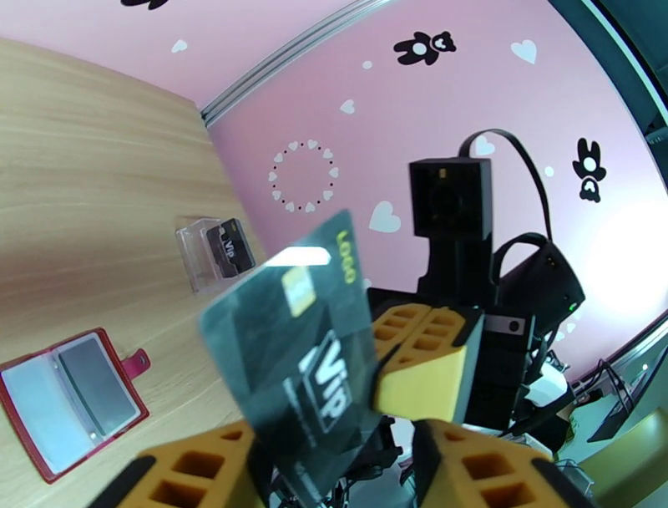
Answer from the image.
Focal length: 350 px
How much greater is the camera distance to the spot at pixel x=309, y=164 than to the spot at pixel x=497, y=389? I need it in cm. A rough figure will do. Reply in plain English.
Answer: I'd say 61 cm.
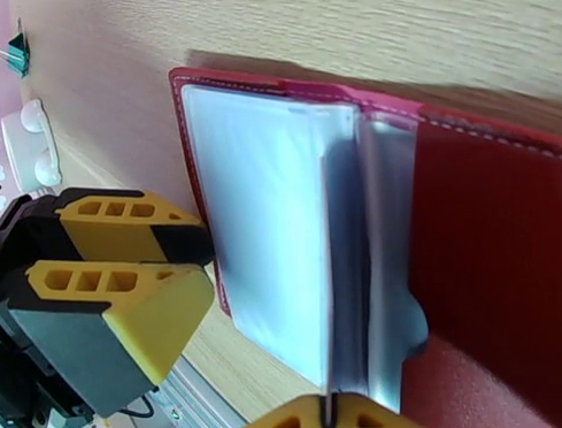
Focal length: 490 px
How much greater is the camera distance to the spot at pixel x=187, y=18 than to the spot at pixel x=457, y=14? I need it in cm. A rough figure will do. Reply in plain English.
Answer: I'd say 7 cm.
